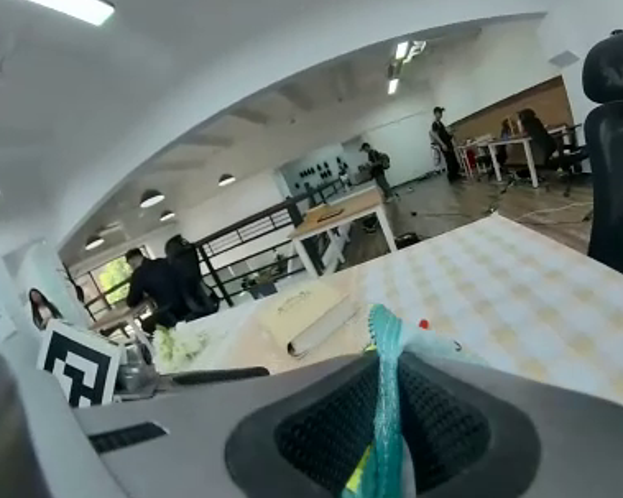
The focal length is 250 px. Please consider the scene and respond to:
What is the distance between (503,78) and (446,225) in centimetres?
274.9

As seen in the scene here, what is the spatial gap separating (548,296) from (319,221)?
188.9cm

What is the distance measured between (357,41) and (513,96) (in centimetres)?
270.5

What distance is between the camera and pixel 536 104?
2.16 m

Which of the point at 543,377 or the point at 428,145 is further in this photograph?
the point at 428,145

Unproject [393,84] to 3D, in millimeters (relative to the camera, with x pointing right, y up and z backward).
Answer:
(1504, 3394, -4263)

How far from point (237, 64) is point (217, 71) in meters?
0.24

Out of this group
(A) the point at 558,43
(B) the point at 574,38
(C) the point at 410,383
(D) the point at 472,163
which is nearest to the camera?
(C) the point at 410,383

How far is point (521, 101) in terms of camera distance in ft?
7.92

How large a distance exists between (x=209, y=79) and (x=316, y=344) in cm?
304.9

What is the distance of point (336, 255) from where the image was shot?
10.784ft

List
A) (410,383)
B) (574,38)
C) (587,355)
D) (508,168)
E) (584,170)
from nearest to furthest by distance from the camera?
(410,383), (587,355), (574,38), (584,170), (508,168)

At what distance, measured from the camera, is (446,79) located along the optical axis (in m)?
3.95

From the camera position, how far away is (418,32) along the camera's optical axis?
1.83 m

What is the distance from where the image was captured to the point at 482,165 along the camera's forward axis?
154.66 inches

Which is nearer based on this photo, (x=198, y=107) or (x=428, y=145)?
(x=198, y=107)

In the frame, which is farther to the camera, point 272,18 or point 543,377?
point 272,18

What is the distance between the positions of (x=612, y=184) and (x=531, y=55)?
3.46m

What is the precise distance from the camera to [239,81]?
2.40m

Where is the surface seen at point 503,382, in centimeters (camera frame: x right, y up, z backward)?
(5.9, -4.6, -6.0)

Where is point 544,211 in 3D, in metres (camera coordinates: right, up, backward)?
(2.328, 0.362, -1.766)

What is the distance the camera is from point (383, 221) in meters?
1.87

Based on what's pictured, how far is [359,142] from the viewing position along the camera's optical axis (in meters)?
4.78
